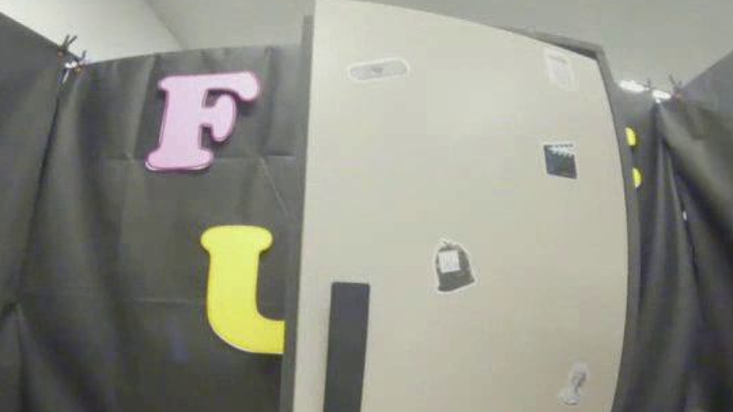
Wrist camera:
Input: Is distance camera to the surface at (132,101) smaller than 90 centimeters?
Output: no
